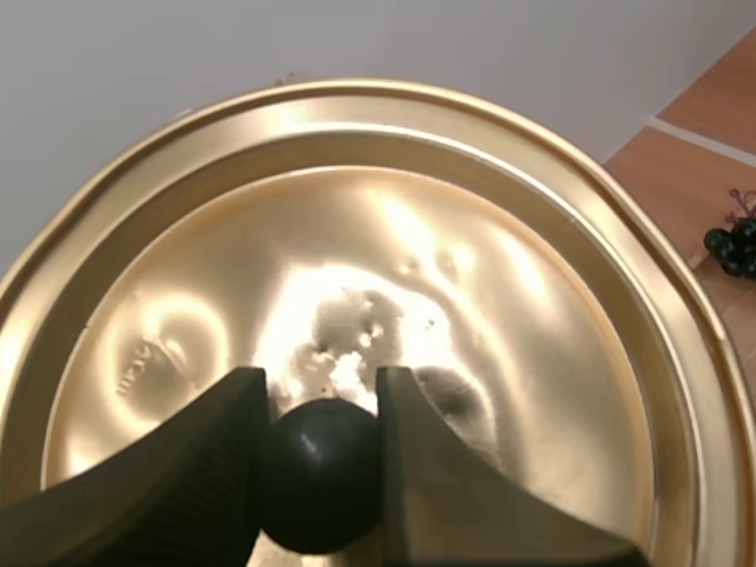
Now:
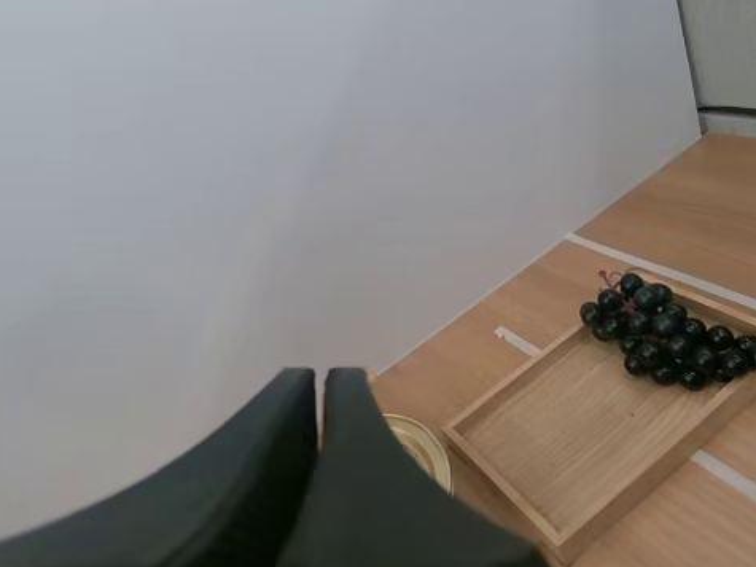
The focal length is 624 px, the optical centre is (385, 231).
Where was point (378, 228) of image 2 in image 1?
hidden
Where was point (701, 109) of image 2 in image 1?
out of view
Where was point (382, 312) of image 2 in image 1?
hidden
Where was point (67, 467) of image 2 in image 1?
hidden
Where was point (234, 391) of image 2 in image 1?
hidden
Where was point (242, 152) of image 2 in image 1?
[280, 75]
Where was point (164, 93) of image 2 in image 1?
[163, 5]
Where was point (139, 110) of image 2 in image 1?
[130, 36]
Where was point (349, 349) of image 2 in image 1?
hidden
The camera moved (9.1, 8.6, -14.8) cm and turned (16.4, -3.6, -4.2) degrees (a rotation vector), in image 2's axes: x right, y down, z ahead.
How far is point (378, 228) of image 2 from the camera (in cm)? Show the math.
Same point in image 1: hidden, so can't triangulate
Depth by eye ≈ 65.3 cm
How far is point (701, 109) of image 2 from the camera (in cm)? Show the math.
Same point in image 1: out of view, so can't triangulate
Depth by eye ≈ 83.3 cm
